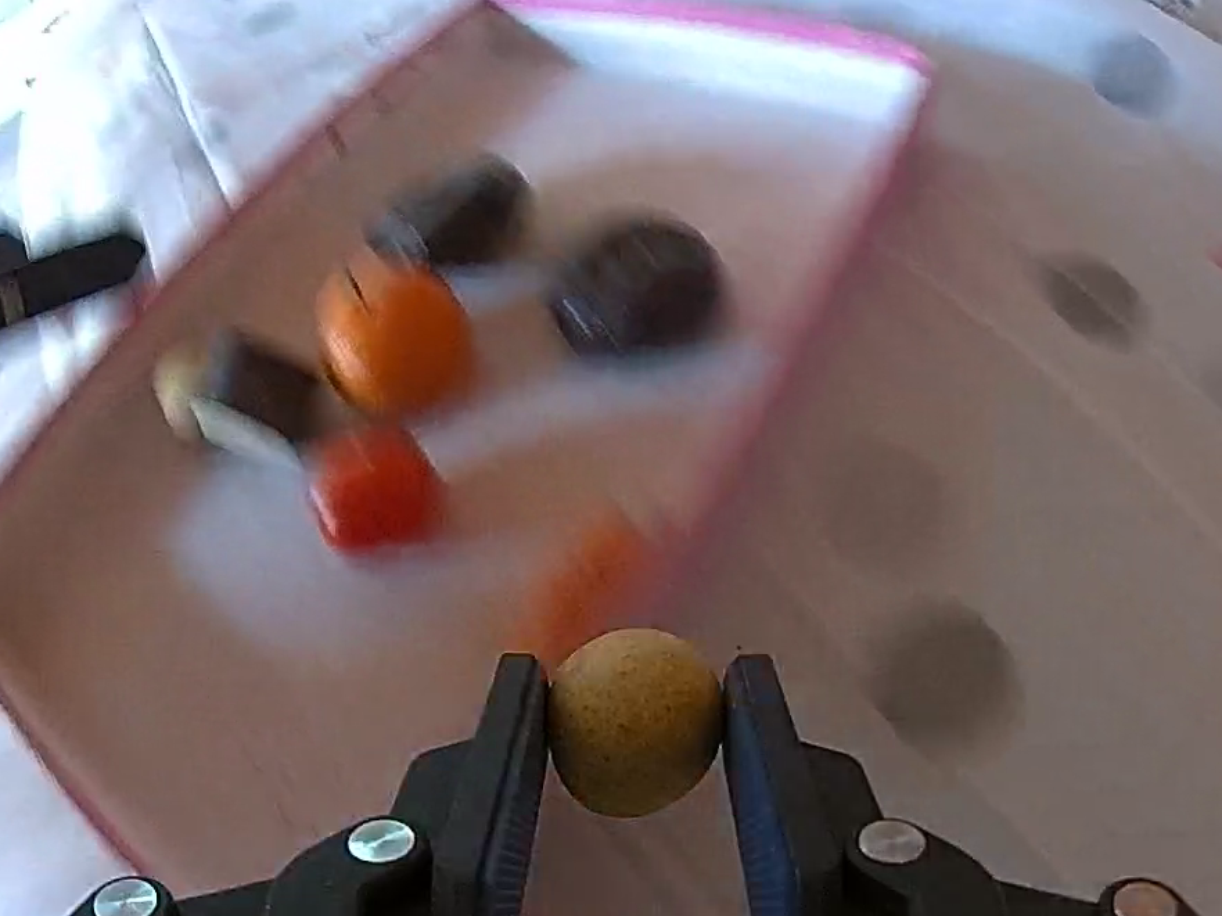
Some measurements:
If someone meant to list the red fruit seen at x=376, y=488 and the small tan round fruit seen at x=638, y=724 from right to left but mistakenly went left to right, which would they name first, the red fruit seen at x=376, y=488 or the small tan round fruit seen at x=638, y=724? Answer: The red fruit.
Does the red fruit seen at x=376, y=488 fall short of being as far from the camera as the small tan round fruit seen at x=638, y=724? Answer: No.
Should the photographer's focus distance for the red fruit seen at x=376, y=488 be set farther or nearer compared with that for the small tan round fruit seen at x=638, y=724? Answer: Farther.
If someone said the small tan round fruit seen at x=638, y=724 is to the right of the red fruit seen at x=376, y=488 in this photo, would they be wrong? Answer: No.
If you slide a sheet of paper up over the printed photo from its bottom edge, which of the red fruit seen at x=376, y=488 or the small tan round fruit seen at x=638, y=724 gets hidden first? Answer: The small tan round fruit.
